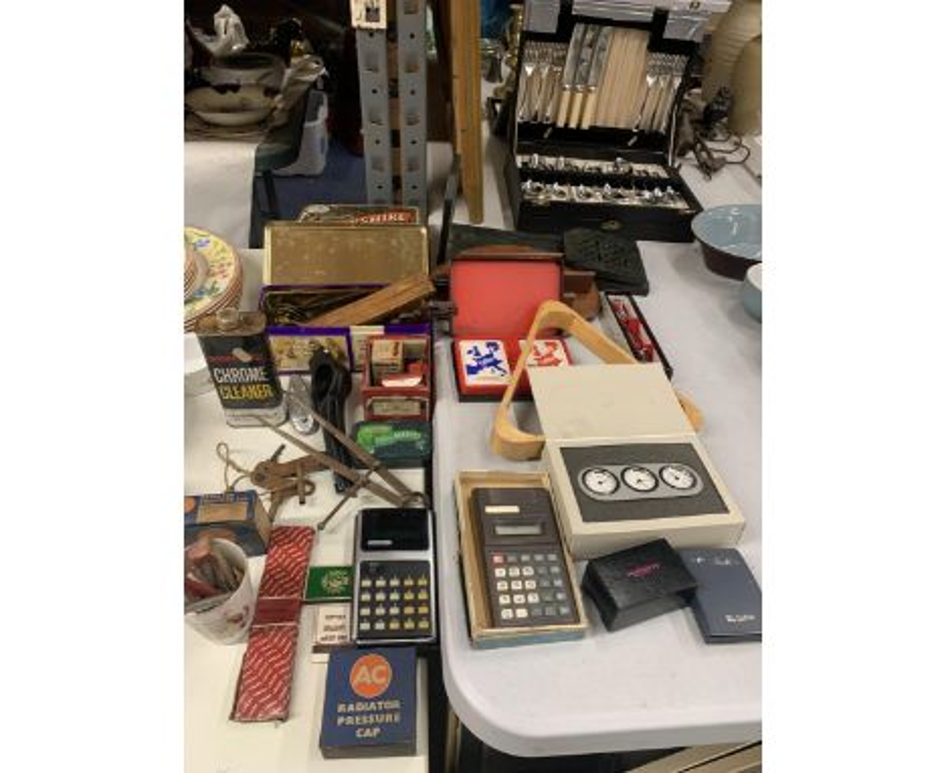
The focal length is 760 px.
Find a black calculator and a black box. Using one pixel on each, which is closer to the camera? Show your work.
Black calculator: pixel (395, 577), depth ≈ 78.6 cm
Black box: pixel (601, 154), depth ≈ 134.2 cm
Compare the depths: 78.6 < 134.2
Closer to the camera: black calculator
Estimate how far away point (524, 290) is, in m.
0.99
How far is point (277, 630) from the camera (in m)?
0.76
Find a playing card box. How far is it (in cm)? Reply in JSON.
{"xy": [502, 320], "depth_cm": 99.8}
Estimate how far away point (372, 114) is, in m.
1.12
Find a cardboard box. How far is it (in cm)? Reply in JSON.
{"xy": [625, 450], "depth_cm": 79.8}
